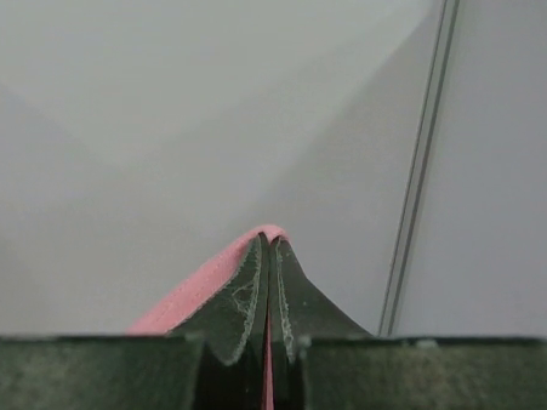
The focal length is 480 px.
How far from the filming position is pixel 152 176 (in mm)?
876

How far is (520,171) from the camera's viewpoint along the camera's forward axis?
2.042 ft

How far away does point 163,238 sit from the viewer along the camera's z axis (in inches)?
35.99

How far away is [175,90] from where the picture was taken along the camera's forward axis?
32.75 inches

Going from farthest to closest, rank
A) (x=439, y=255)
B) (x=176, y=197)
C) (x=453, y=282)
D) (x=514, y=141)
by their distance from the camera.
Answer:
(x=176, y=197) > (x=439, y=255) > (x=453, y=282) > (x=514, y=141)

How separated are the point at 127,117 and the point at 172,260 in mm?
285

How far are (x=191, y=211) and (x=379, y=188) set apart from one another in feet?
1.19

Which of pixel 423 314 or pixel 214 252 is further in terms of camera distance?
pixel 214 252

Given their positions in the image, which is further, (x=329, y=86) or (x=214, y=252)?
(x=214, y=252)

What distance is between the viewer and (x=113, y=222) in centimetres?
89.8

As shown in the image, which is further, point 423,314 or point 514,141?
point 423,314

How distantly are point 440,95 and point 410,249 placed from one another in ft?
0.99

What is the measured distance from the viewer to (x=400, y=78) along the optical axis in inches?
33.57

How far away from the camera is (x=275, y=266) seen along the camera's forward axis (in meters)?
0.12

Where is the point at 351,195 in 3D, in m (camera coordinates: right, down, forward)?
(0.150, -0.018, 0.915)

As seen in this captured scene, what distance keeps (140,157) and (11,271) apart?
1.118 ft

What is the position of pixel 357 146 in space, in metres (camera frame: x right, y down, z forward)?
(0.157, -0.111, 0.885)

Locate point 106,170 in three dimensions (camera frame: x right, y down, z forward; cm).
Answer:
(-30.7, -6.4, 86.7)

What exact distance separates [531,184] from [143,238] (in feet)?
2.17

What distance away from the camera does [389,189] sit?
91.6 centimetres

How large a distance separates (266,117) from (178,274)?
0.35m

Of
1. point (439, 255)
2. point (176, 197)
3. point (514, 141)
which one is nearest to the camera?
point (514, 141)

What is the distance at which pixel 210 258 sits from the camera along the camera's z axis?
3.061 ft
